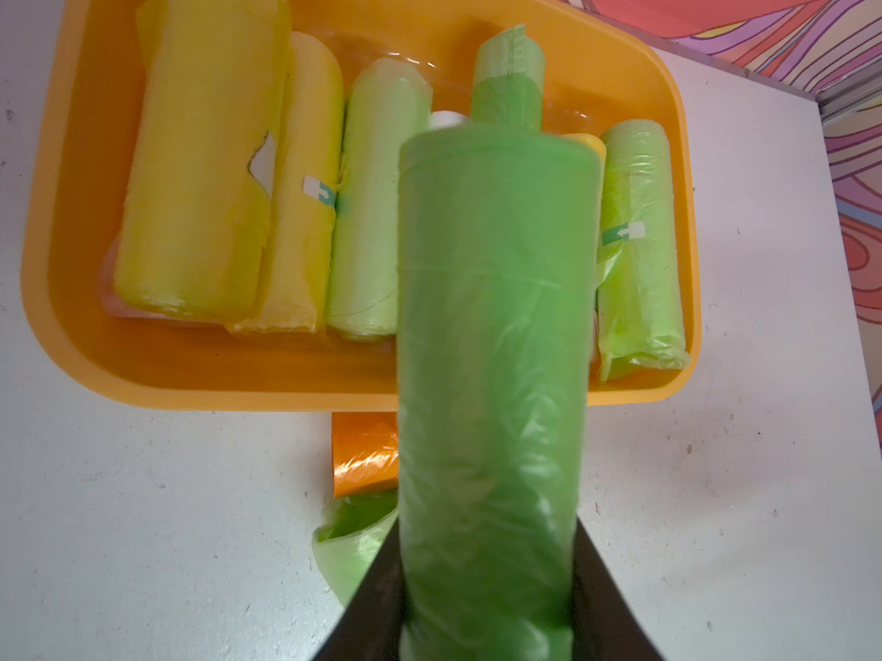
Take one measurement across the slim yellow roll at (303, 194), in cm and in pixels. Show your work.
True span ≈ 15.1 cm
Opposite edges: (276, 330), (332, 54)
Apparent span = √((332 - 276)² + (330 - 54)²) = 282 px
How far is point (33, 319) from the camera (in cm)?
13.9
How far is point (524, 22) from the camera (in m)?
0.264
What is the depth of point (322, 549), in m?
0.189
